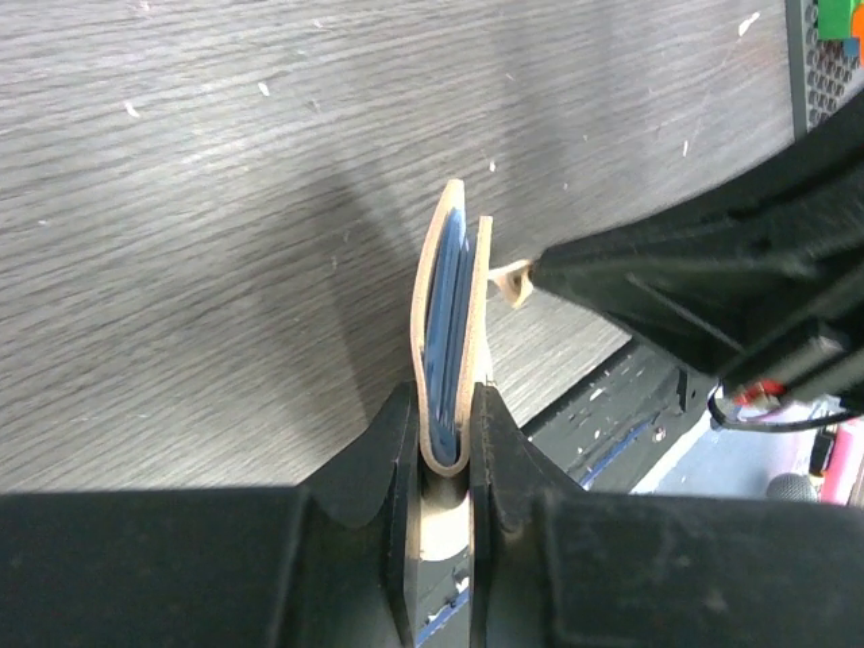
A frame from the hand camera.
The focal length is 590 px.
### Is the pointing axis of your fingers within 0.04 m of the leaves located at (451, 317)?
yep

